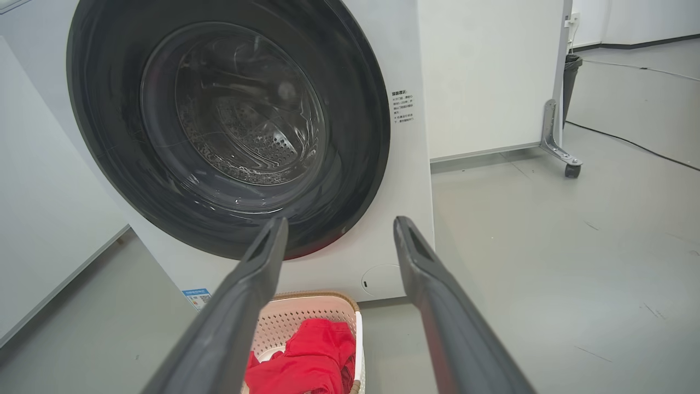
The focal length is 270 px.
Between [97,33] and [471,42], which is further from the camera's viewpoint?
[471,42]

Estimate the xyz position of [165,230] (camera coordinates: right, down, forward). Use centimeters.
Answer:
(-35.2, 2.4, 50.6)

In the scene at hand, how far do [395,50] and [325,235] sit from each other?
0.312m

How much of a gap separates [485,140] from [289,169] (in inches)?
33.56

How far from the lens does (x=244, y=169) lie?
51.0 centimetres

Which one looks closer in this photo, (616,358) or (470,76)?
(616,358)

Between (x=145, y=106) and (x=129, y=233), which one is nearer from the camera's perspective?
(x=145, y=106)

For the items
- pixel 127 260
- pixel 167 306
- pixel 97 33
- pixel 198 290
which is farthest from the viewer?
pixel 127 260

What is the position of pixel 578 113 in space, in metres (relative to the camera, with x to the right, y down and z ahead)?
(1.169, -0.533, 1.337)

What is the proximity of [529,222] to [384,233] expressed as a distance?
540 millimetres

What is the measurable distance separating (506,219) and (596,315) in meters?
0.364

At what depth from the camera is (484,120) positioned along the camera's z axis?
987mm

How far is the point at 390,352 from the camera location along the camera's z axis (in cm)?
56.4

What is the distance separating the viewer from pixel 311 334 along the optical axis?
50.2cm

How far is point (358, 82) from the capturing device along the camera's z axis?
36.8 centimetres

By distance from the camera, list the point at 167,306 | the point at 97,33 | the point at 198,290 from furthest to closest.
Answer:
the point at 167,306 > the point at 198,290 > the point at 97,33

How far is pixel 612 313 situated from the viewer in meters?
0.522

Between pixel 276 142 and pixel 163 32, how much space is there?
21.1 centimetres

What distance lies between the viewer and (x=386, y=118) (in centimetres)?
39.2

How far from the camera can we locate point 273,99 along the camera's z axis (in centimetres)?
43.5

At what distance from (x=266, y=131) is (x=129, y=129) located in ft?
0.712

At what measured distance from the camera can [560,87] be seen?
0.928 meters

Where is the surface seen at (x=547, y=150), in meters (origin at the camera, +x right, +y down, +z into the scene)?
(0.751, -0.255, 1.008)
